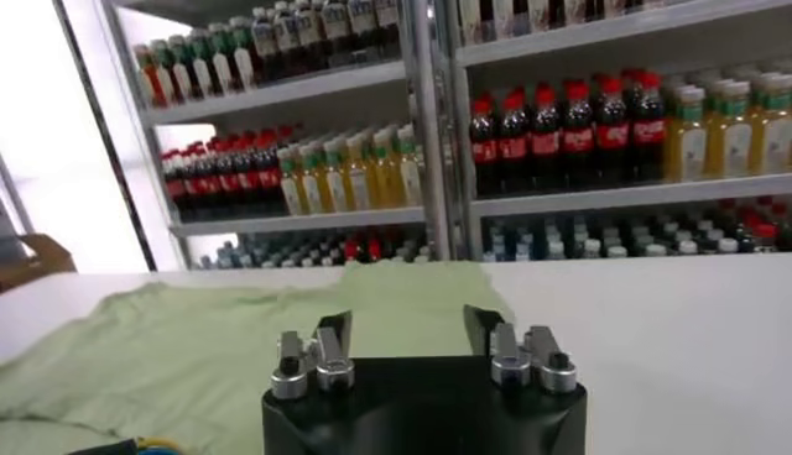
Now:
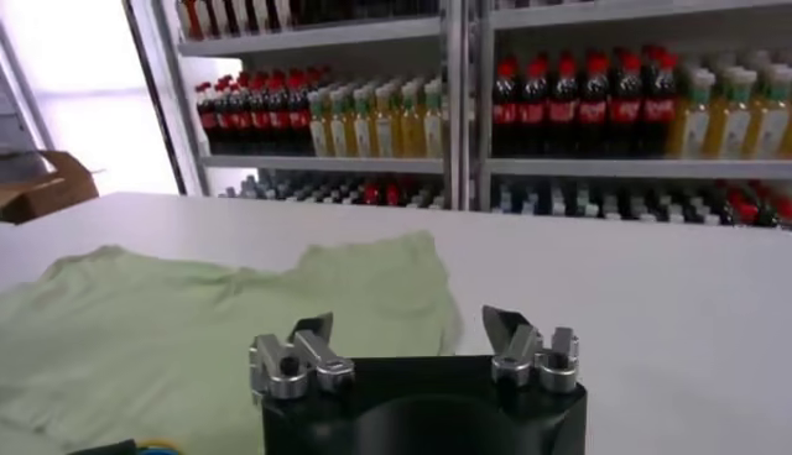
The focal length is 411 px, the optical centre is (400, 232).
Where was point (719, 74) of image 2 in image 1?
[708, 89]
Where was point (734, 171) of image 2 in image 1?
[744, 188]
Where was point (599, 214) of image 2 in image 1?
[601, 249]
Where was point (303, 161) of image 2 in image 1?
[279, 221]
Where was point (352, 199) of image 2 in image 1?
[332, 258]
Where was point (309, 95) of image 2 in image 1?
[279, 152]
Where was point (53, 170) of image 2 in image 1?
[33, 253]
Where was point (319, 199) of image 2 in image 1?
[298, 261]
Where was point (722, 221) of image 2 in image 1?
[738, 245]
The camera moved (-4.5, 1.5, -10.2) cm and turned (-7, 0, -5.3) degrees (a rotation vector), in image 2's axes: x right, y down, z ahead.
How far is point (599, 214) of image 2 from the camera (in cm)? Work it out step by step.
In image 1: (601, 249)
Lens distortion: small
Corrected for the turn = (601, 249) rotated by (7, 0, 5.3) degrees = (601, 217)
Shift in y = 217 - 214 = 3 px, too small to triangulate
Depth by eye ≈ 112.7 cm
